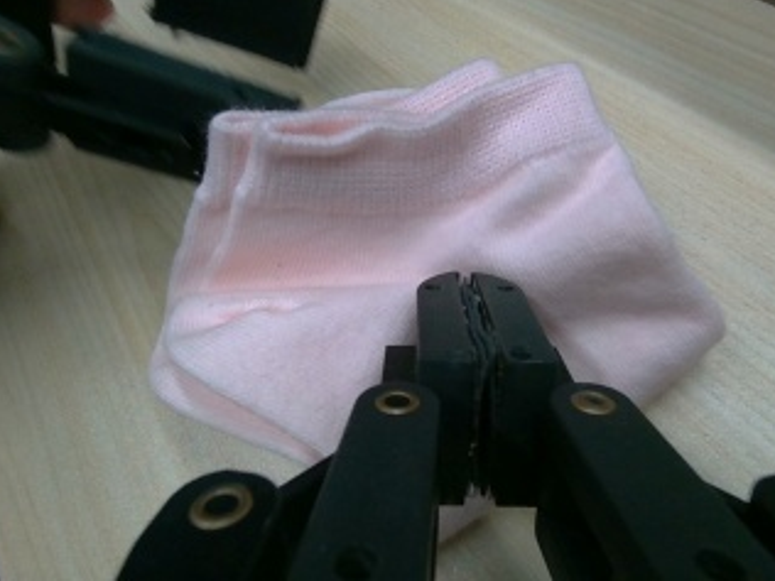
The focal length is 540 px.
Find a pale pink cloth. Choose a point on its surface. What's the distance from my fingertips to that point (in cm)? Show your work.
Where the fingertips would meet: at (460, 317), depth ≈ 11.2 cm
Pale pink cloth: at (391, 187), depth ≈ 9.2 cm
Ahead = object depth - fingertip depth = 9.2 - 11.2 = -2.0 cm
Right of the fingertips ≈ -1.4 cm
Down from the fingertips ≈ -2.4 cm
Total distance = √(ahead² + right² + down²) = √((-2.0)² + (-1.4)² + (-2.4)²) = 3.4 cm
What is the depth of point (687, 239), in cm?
12.0
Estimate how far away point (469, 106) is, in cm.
8.9
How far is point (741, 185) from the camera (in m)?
0.123
